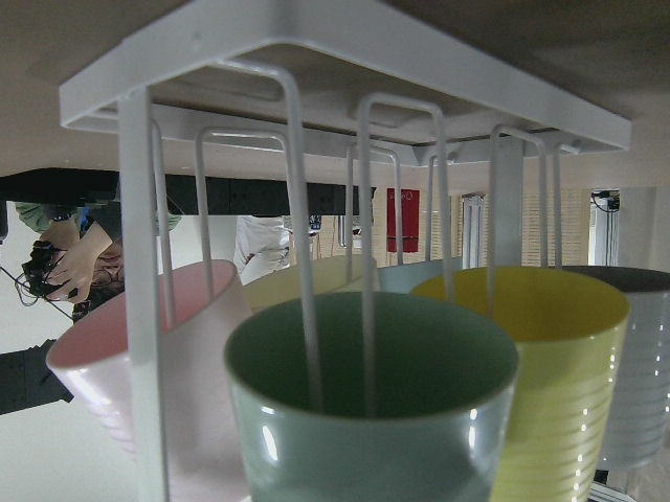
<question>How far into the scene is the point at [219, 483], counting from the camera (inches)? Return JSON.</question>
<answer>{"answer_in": 7.2}</answer>
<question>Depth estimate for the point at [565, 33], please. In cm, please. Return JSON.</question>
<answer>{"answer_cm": 12.6}</answer>
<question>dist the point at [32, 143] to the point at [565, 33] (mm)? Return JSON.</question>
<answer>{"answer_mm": 310}</answer>
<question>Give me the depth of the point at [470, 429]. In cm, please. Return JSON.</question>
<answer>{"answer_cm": 10.0}</answer>
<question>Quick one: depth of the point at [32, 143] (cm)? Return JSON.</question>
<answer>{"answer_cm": 30.7}</answer>
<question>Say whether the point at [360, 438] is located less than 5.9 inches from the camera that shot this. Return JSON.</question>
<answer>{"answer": true}</answer>
